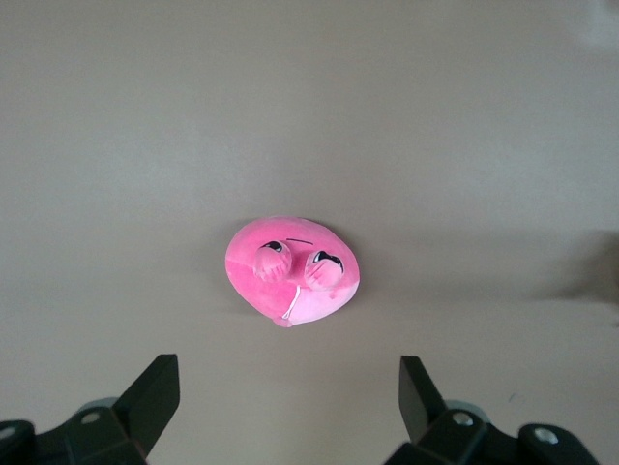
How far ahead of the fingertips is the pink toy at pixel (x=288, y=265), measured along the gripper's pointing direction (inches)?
10.9 in
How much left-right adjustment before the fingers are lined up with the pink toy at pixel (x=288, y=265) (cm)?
1.8 cm to the left
